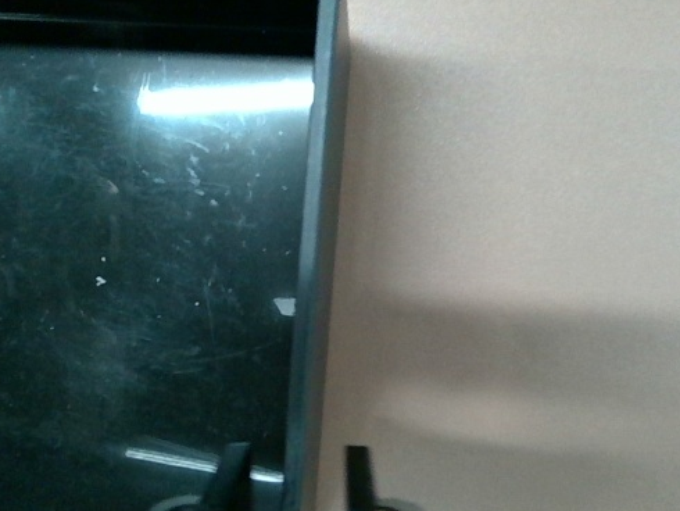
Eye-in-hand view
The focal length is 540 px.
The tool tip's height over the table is 56 mm.
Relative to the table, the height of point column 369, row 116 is 0 mm.
